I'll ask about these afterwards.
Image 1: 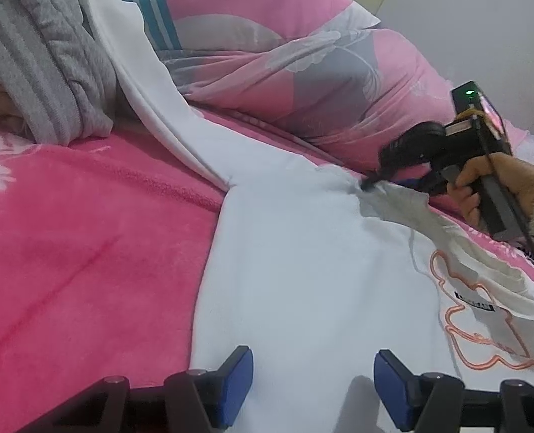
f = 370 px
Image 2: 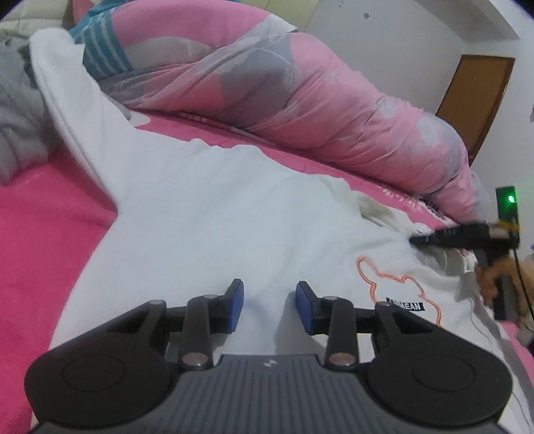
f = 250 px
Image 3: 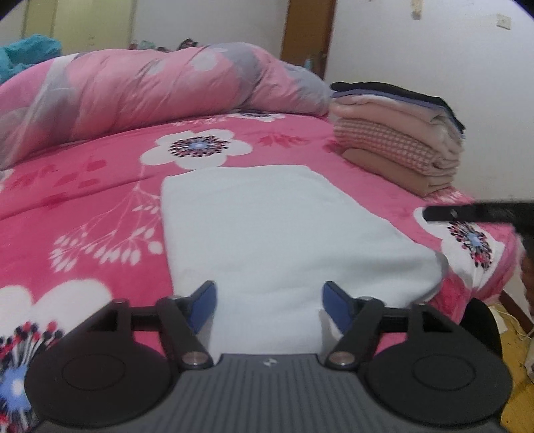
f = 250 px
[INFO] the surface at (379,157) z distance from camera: 511 mm
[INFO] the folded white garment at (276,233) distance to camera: 229 mm
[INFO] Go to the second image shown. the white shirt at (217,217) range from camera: 198 mm
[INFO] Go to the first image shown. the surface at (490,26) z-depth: 2063 mm
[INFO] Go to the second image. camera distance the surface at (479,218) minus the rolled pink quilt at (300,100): 312 mm
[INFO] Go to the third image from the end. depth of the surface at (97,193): 222 mm
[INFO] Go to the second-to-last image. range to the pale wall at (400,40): 1698 mm
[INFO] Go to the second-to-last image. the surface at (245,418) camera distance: 41 mm
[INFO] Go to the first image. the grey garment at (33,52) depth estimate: 226 mm
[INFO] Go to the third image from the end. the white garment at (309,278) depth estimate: 229 mm
